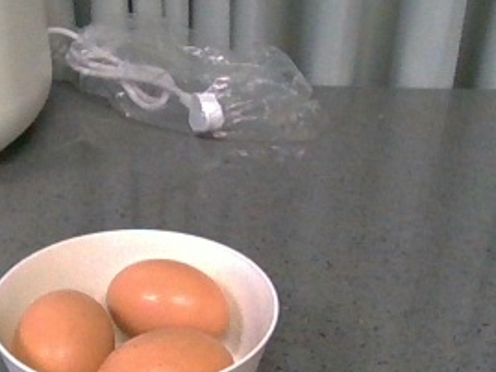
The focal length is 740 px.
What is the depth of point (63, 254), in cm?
34.4
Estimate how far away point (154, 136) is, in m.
0.604
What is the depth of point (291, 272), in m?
0.416
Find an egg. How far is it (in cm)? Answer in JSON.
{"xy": [65, 337], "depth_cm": 29.5}
